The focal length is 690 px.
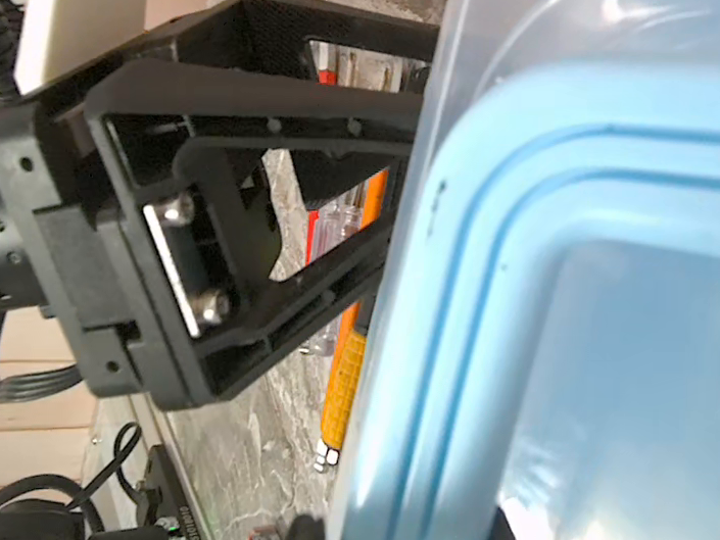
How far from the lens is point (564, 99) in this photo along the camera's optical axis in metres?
0.067

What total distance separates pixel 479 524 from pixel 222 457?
0.448 meters

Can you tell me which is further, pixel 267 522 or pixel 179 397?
pixel 267 522

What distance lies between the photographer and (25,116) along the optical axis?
0.429 ft

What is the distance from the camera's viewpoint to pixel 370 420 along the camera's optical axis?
80 millimetres

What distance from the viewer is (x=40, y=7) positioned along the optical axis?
0.146 meters

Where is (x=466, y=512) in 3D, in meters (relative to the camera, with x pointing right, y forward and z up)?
(0.011, 0.075, -0.023)

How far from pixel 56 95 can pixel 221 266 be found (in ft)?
0.169

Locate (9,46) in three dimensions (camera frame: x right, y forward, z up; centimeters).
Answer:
(-8.0, 15.3, 4.8)

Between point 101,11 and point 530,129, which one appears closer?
point 530,129

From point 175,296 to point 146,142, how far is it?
0.095 ft

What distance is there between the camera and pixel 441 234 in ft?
0.238

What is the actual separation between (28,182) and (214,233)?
3.7 cm

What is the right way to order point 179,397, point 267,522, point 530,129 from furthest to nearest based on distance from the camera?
point 267,522
point 179,397
point 530,129

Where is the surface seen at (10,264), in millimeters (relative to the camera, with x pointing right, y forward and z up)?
(-87, 175, 2)

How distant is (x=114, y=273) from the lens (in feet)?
0.461

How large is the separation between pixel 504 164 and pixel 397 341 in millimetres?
21

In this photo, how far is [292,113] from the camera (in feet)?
0.427

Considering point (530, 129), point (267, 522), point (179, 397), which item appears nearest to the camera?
point (530, 129)

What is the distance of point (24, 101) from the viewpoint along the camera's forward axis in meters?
0.141

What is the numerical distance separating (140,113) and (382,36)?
0.087m

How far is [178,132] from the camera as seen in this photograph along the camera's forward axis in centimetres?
13.2
